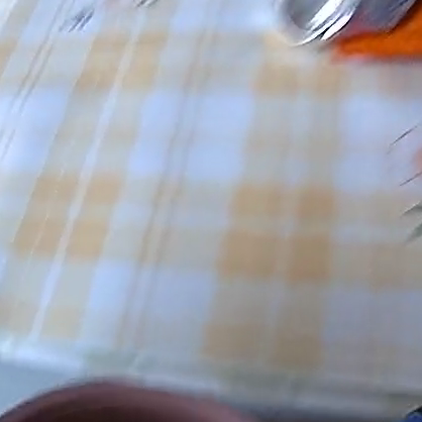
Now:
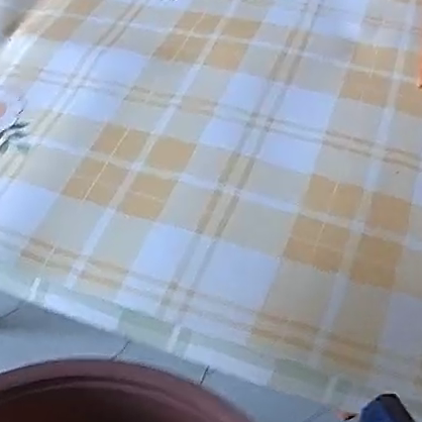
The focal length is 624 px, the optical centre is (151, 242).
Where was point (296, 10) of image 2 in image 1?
[201, 11]
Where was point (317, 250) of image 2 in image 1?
[252, 256]
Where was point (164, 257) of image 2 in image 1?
[113, 294]
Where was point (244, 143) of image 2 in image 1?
[170, 164]
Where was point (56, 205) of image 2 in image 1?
[9, 263]
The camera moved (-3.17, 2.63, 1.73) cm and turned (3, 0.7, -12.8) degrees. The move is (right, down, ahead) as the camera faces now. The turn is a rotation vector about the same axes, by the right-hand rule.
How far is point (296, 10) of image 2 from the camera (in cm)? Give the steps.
Same point in image 1: (201, 11)
Lens distortion: too large to triangulate
Estimated depth ~ 34.5 cm
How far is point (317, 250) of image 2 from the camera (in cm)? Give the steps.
Same point in image 1: (252, 256)
Lens distortion: too large to triangulate
Estimated depth ~ 25.0 cm
